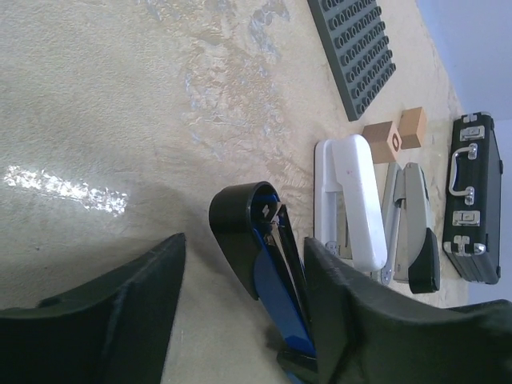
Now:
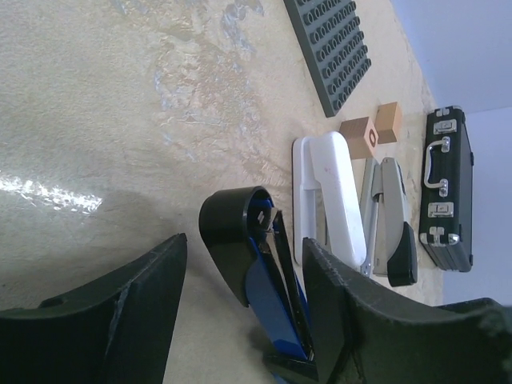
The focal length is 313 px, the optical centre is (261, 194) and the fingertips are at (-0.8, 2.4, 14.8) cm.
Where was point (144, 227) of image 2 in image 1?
[171, 221]
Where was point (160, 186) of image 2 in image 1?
[187, 183]
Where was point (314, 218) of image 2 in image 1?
[335, 220]
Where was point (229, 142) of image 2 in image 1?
[253, 143]
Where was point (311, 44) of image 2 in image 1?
[336, 48]
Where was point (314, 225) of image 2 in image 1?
[334, 227]
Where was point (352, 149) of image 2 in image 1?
[375, 153]
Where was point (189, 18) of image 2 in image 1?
[218, 23]
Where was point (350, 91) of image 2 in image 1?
[373, 95]
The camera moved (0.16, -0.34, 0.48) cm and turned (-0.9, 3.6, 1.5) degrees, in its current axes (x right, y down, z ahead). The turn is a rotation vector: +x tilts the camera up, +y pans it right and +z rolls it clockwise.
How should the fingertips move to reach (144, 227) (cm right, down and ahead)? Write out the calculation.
In image 1: (171, 221)
Lens distortion: small
Corrected for the turn = (171, 221) rotated by (0.9, -3.6, -1.5) degrees = (150, 219)
Parallax in y = 219 − 227 = -8 px, too small to triangulate
Estimated depth ≈ 15.2 cm
Right of the camera = (x − centre x) × depth ÷ focal length = (144 − 261) × 15.2 ÷ 313 = -5.7 cm
Down from the camera = (y − centre y) × depth ÷ focal length = (227 − 194) × 15.2 ÷ 313 = 1.6 cm
From the fingertips = (right, down, depth) − fingertips = (-5.7, 1.6, 15.2) − (-0.8, 2.4, 14.8) = (-4.9, -0.8, 0.4) cm
Is that point where the fingertips would close? maybe
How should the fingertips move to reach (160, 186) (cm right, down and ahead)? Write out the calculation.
In image 1: (187, 183)
Lens distortion: small
Corrected for the turn = (187, 183) rotated by (0.9, -3.6, -1.5) degrees = (166, 180)
Parallax in x = 166 − 160 = 6 px, too small to triangulate
Estimated depth ≈ 16.0 cm
Right of the camera = (x − centre x) × depth ÷ focal length = (160 − 261) × 16.0 ÷ 313 = -5.2 cm
Down from the camera = (y − centre y) × depth ÷ focal length = (186 − 194) × 16.0 ÷ 313 = -0.4 cm
From the fingertips = (right, down, depth) − fingertips = (-5.2, -0.4, 16.0) − (-0.8, 2.4, 14.8) = (-4.4, -2.8, 1.2) cm
Is that point where the fingertips would close? no
